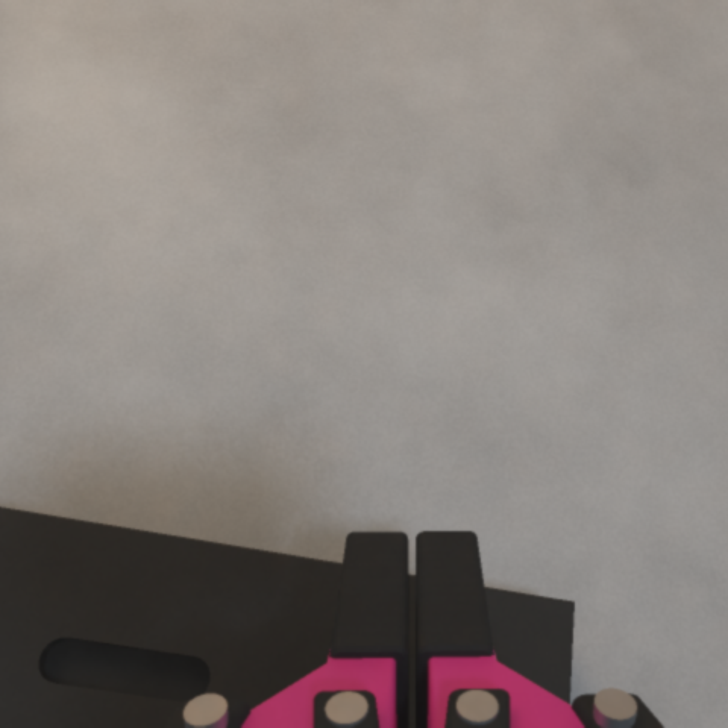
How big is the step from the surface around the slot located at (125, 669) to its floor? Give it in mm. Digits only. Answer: 4
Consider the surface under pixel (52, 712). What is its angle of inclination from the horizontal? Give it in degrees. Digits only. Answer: 0
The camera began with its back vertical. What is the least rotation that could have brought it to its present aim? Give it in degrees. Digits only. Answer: 65
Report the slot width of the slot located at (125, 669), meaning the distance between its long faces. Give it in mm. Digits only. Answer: 7
